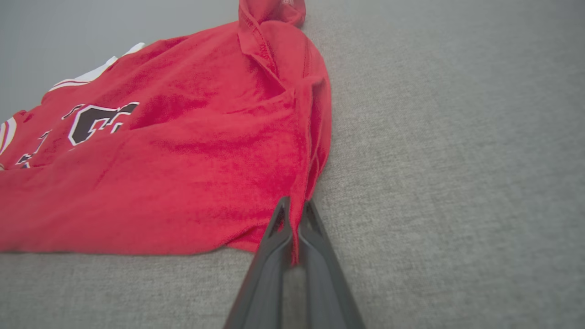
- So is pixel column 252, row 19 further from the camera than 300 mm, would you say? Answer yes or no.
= No.
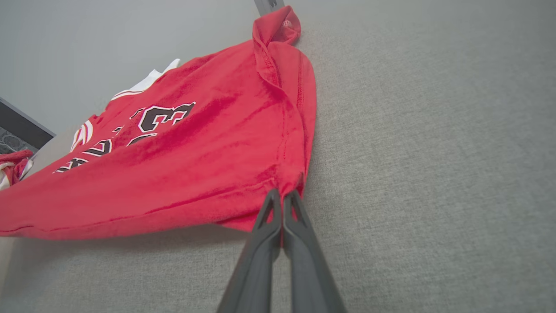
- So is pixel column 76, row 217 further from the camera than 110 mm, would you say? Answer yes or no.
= Yes.
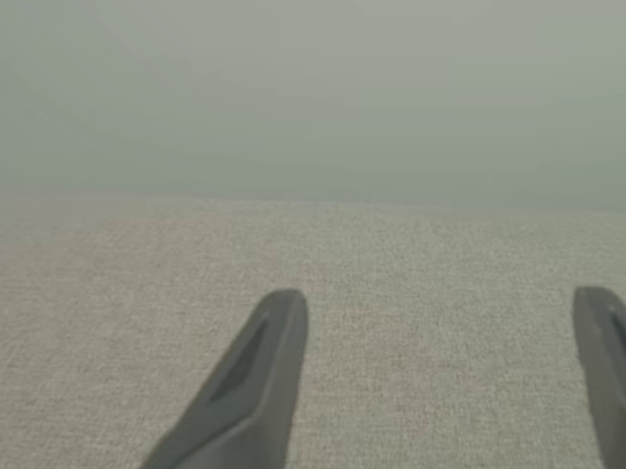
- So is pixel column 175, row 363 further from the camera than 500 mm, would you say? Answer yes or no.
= No.
